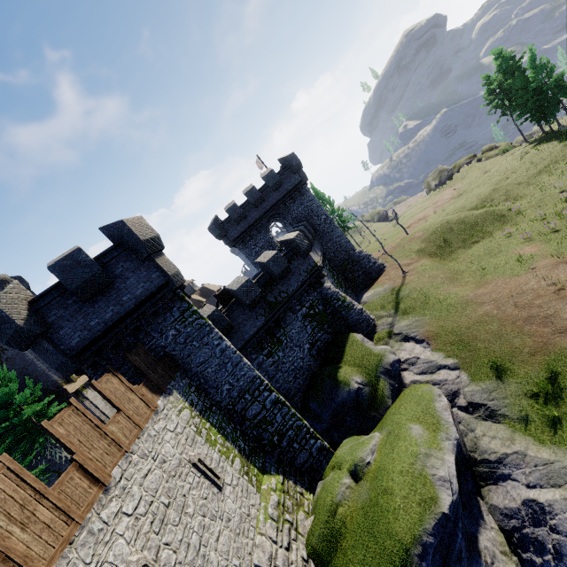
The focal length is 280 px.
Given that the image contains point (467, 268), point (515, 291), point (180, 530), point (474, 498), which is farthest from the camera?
point (467, 268)

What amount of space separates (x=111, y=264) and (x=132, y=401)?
5.90 m

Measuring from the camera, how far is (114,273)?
39.7 feet

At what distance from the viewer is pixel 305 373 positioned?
2116 centimetres

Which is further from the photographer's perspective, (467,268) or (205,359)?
(467,268)

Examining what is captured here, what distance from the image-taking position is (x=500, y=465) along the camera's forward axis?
11219mm

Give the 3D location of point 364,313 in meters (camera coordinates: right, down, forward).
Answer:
(6.48, 2.37, 22.67)

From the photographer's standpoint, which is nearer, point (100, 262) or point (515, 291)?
point (100, 262)

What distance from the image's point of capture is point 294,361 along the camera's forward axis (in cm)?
2095

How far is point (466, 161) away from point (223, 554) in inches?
2770

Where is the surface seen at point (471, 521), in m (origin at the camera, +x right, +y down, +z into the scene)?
(6.90, 8.72, 10.39)

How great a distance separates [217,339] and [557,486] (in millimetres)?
13612

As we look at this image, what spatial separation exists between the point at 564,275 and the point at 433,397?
953 cm

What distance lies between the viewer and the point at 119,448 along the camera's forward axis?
26.2 ft

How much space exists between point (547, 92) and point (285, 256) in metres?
40.2

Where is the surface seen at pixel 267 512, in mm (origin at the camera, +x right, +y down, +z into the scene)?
(-594, 8772, 10859)

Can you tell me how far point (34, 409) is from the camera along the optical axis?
79.4 feet

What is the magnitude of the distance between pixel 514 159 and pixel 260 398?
42.1 metres

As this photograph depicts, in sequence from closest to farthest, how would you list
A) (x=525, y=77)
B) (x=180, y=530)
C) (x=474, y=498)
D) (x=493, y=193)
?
(x=180, y=530), (x=474, y=498), (x=493, y=193), (x=525, y=77)

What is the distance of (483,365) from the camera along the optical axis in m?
14.5

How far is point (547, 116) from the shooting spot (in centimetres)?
3525

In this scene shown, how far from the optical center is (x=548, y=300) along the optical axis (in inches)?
556

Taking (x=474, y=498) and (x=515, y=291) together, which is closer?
(x=474, y=498)
